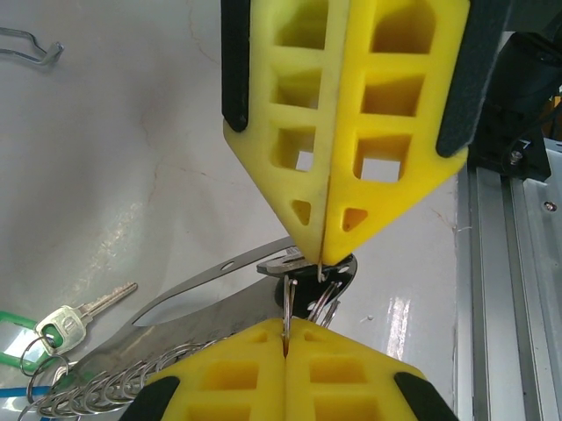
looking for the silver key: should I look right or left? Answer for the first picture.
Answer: Left
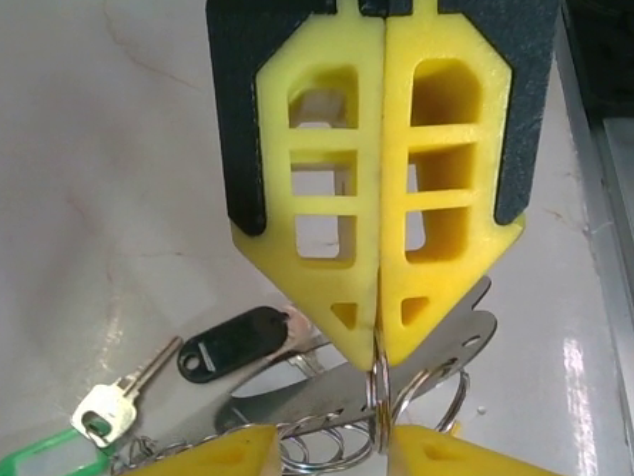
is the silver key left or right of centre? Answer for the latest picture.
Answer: Left
